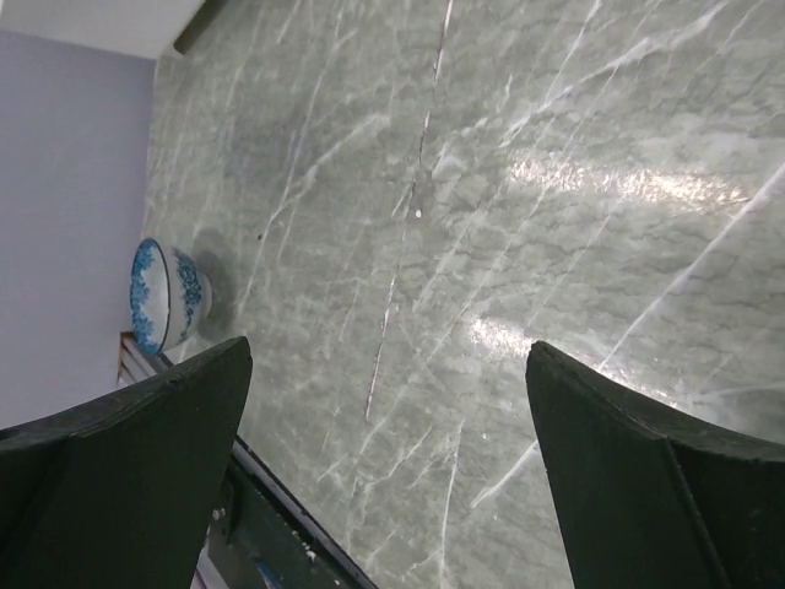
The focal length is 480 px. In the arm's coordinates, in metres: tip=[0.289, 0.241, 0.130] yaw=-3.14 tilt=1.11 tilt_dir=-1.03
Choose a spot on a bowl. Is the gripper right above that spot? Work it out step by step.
Bowl: at (169, 291)
Going straight down, the gripper lands at: (570, 332)
Gap right in the picture ≈ -0.359 m
Gap up in the picture ≈ 0.020 m
Picture right, in the arm's axes = (cos(yaw), sin(yaw)) = (cos(-3.14), sin(-3.14)) = (-1.000, -0.002)
Picture up, in the arm's axes = (-sin(yaw), cos(yaw)) = (0.002, -1.000)
Move = gap right × picture right + gap up × picture up = -0.359 × (-1.000, -0.002) + 0.020 × (0.002, -1.000) = (0.359, -0.019) m
Target = tip + move = (0.289, 0.241) + (0.359, -0.019) = (0.648, 0.222) m
Distance to move = √(0.359² + (-0.019)²) = 0.360 m
Lined up (within 0.02 m)? 0.360 ≥ 0.02, so no
